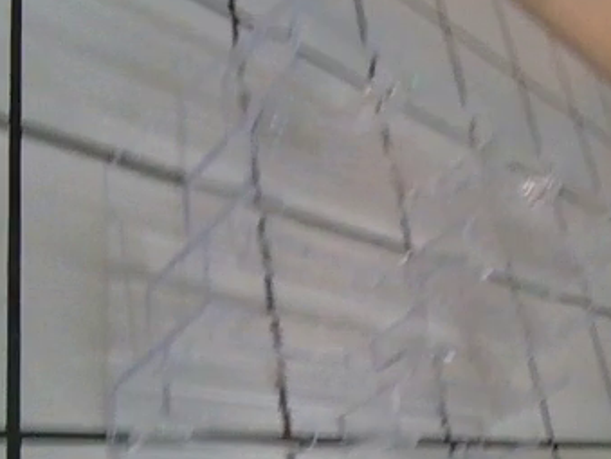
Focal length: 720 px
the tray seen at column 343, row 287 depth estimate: 314 millimeters.
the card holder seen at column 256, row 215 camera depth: 296 millimeters.
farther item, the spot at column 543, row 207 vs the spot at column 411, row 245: The spot at column 543, row 207.
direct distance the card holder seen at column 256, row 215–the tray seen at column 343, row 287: 52 millimeters.
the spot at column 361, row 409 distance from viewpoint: 289 millimeters.
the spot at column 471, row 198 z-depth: 437 millimeters.
